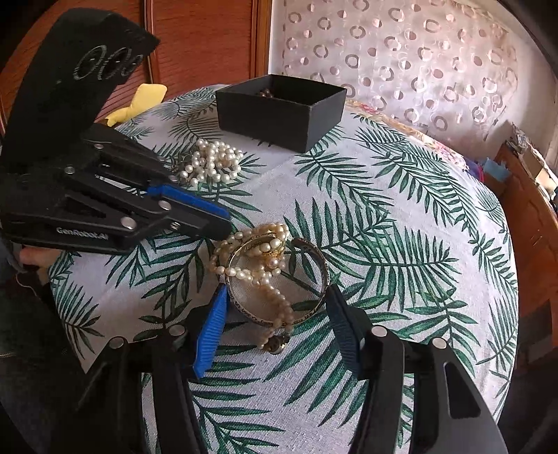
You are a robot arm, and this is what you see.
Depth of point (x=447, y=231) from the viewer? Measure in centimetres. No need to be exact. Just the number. 17
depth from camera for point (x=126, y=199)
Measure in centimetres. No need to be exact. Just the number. 9
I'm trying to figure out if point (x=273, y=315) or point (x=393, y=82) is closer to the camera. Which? point (x=273, y=315)
